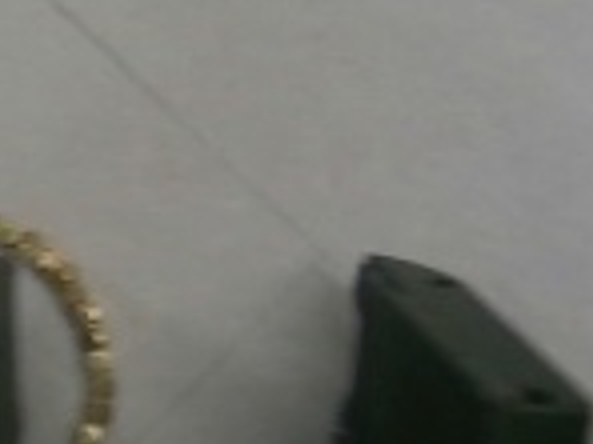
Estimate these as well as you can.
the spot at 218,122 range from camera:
12 cm.
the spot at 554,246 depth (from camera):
12 cm.
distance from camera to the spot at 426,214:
12 cm.
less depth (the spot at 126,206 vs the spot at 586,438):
The spot at 586,438.
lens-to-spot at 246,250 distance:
11 cm.
